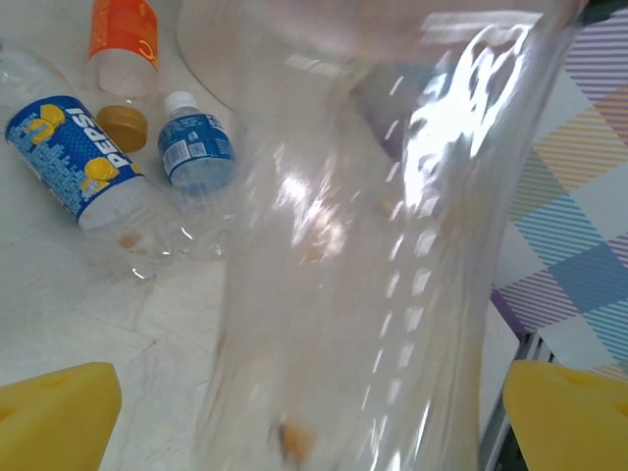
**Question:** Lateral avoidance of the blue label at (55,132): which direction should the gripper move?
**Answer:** right

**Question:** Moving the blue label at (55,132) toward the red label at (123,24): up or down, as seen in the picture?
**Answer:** up

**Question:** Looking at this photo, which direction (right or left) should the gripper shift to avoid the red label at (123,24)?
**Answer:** right

